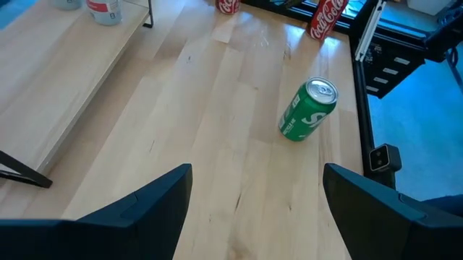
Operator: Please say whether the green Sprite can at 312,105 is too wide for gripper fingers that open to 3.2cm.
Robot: Yes
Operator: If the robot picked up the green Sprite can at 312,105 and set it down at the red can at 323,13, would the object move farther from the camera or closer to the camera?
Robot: farther
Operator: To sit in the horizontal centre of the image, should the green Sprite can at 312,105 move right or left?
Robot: left
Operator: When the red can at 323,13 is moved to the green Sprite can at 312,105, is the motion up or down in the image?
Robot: down
